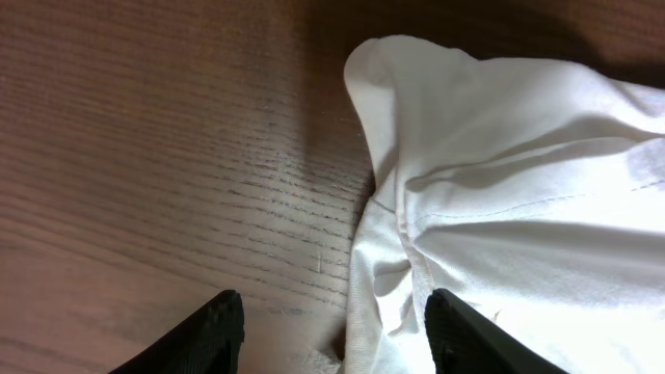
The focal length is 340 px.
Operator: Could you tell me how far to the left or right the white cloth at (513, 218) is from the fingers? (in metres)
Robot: right by 0.071
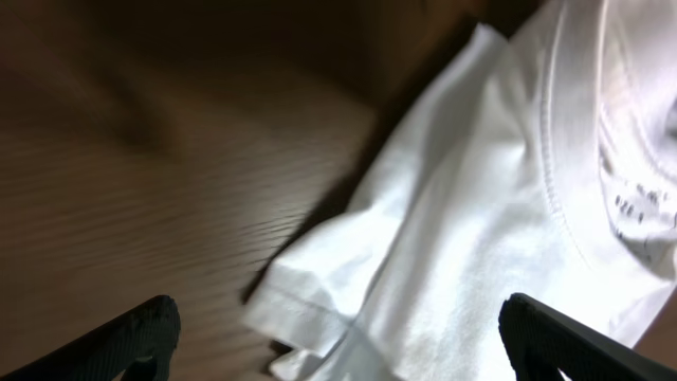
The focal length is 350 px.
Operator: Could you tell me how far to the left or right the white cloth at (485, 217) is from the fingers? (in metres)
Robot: right by 0.074
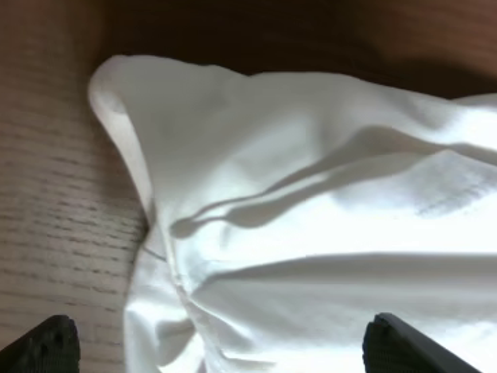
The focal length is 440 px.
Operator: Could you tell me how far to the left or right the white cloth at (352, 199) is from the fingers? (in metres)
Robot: right by 0.041
